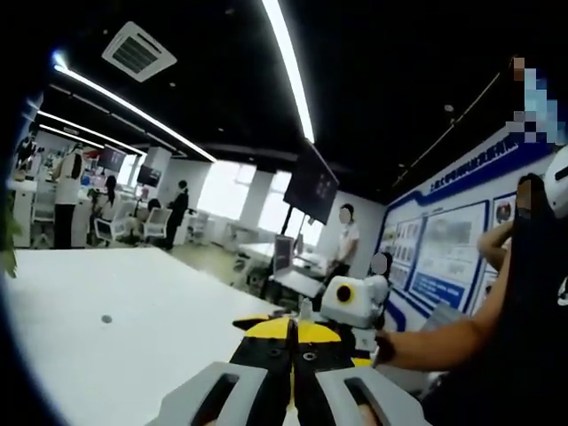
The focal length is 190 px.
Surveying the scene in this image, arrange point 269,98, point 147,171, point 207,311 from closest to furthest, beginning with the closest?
point 207,311 → point 269,98 → point 147,171

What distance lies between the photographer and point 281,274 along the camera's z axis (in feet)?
3.55

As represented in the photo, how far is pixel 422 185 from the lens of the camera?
2.36 meters

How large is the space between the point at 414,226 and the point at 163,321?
2.92 meters

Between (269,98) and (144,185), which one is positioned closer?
(269,98)

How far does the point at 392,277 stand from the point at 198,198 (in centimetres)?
511.9

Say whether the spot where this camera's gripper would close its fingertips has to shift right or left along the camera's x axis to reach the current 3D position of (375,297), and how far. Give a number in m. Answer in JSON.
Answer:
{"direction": "right", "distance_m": 0.115}

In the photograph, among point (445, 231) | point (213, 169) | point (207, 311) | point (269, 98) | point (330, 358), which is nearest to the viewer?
point (330, 358)

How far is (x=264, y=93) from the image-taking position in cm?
205.1

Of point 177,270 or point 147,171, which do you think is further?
point 147,171

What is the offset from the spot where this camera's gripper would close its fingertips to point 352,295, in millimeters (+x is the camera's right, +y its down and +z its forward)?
(80, 35, 104)

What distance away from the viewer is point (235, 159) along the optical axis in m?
4.87

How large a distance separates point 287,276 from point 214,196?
4.50 meters

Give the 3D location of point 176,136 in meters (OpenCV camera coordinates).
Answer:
(-2.634, -2.095, 3.217)

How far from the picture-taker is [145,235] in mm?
2157

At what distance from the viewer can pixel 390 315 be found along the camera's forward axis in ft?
6.67

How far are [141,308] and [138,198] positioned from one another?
3.10 m

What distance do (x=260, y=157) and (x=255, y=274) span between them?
2923mm

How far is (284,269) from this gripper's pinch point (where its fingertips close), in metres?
1.02

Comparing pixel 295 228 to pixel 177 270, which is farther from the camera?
pixel 295 228

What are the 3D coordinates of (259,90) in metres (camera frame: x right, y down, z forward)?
(-0.457, -1.869, 1.975)

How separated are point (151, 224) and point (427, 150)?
420.2 cm

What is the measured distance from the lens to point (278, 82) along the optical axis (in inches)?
70.34

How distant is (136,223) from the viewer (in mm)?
2200

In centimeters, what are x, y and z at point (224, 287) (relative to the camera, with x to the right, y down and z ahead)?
(-36.3, 30.3, 91.6)

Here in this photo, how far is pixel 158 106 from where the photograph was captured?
2325 millimetres

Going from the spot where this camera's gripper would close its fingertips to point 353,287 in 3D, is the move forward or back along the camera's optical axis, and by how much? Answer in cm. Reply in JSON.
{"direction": "forward", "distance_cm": 10.6}
